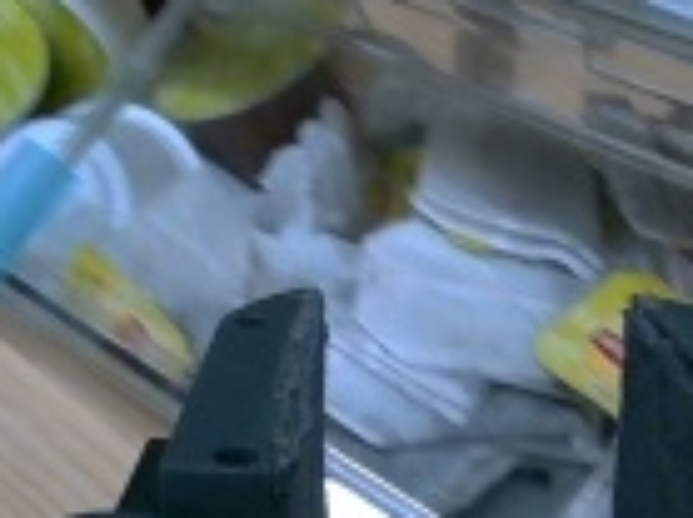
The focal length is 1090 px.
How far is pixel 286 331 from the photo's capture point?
0.10 meters

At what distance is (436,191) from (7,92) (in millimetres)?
106

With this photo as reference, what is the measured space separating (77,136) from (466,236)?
0.265ft

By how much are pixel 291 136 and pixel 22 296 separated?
0.08 meters

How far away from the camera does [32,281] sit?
8.21 inches

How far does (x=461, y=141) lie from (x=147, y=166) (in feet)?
0.22

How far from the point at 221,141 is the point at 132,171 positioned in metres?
0.04

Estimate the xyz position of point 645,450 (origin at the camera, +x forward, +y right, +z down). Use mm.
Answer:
(99, 28, 18)

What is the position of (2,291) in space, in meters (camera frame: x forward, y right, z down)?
(0.206, -0.064, 0.006)

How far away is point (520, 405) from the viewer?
19.8 centimetres

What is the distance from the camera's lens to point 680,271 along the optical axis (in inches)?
8.10

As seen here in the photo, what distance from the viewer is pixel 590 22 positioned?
18.6cm

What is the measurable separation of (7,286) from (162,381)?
0.04 meters

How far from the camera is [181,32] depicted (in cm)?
27.4

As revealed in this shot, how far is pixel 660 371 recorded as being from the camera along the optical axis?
0.310 feet

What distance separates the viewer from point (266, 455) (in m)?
0.08

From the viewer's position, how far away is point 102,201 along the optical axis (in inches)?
8.75

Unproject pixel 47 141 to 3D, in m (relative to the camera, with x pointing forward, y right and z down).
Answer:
(0.220, -0.059, -0.023)
